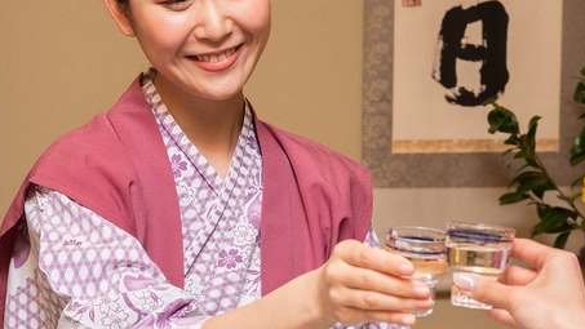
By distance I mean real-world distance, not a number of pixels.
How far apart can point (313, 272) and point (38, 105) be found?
1.80 meters

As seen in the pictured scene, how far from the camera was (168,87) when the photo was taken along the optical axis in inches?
66.5

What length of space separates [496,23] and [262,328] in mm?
2018

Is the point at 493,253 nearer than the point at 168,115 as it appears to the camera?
Yes

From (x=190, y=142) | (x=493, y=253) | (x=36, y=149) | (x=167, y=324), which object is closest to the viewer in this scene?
(x=493, y=253)

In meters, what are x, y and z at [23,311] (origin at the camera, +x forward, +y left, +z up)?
(1.56, 0.38, -0.21)

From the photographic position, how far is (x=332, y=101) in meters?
3.10

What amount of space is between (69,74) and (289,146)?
1333mm

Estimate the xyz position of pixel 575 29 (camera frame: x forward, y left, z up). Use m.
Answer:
(3.20, -0.82, 0.39)

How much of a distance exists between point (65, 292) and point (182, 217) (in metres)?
0.27

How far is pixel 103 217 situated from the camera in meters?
1.46

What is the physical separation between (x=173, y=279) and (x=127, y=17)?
0.40 meters

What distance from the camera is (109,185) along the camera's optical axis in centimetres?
150

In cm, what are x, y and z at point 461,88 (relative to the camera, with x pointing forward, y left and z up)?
(314, -48, 22)

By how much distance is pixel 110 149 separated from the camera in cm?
155

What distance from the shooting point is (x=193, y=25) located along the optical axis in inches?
61.5

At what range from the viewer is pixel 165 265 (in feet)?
5.06

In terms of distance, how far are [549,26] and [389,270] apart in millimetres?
2192

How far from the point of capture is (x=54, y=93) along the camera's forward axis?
2.93 meters

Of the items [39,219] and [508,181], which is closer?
[39,219]

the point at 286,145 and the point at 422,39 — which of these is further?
the point at 422,39

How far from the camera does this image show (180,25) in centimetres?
156

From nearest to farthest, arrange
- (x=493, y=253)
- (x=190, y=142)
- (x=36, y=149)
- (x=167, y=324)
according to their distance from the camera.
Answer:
1. (x=493, y=253)
2. (x=167, y=324)
3. (x=190, y=142)
4. (x=36, y=149)
